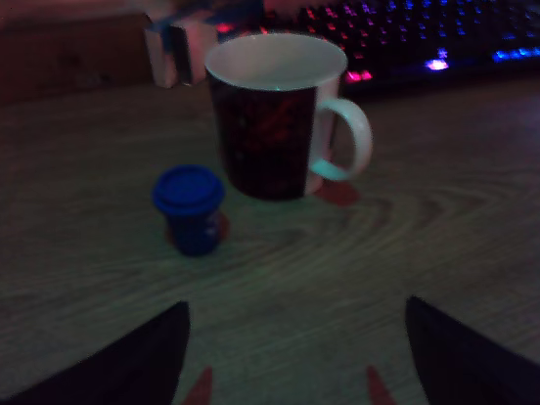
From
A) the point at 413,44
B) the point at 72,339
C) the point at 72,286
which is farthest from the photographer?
the point at 413,44

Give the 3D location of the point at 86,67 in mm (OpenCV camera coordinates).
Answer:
(-161, -118, 396)

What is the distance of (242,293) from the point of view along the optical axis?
226 mm

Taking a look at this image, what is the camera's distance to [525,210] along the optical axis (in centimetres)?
27.1

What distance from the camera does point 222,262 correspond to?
24.3 cm

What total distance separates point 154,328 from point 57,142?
0.919 feet

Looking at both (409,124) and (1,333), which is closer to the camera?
(1,333)

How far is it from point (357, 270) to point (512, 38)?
11.48 inches

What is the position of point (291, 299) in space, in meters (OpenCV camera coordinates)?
(0.011, 0.050, 0.223)

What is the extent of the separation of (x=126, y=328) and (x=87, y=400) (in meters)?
0.14

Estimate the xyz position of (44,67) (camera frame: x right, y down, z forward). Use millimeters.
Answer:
(-191, -114, 384)

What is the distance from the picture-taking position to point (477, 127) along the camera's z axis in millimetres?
347

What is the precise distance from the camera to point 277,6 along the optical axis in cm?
49.1

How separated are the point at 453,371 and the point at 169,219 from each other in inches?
6.36

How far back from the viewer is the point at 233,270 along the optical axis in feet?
0.78

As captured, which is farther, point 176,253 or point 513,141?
point 513,141

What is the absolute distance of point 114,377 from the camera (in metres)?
0.09

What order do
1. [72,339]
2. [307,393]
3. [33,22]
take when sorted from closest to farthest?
[307,393], [72,339], [33,22]

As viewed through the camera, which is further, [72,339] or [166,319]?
[72,339]

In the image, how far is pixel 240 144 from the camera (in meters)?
0.26

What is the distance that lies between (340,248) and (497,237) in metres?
0.09

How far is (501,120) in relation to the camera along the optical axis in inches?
13.95

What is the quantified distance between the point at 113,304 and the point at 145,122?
0.604 feet
